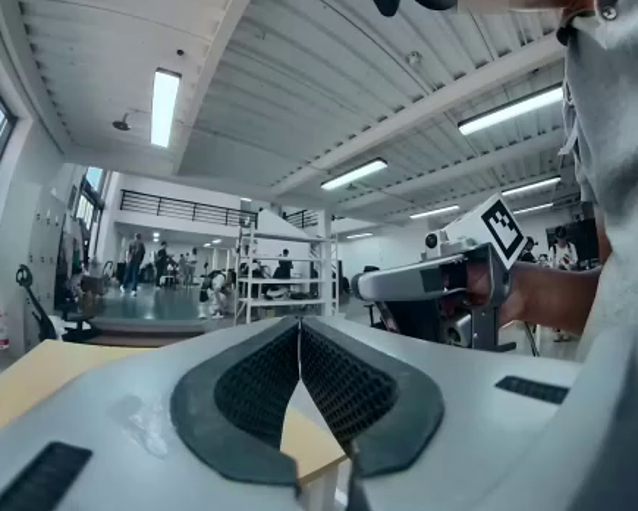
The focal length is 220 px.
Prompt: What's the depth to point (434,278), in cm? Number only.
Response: 19

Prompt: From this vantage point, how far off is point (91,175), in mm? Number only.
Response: 3632

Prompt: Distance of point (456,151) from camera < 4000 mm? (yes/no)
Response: yes

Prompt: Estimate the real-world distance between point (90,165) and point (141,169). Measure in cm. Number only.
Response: 88

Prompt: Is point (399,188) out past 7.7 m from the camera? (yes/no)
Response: no

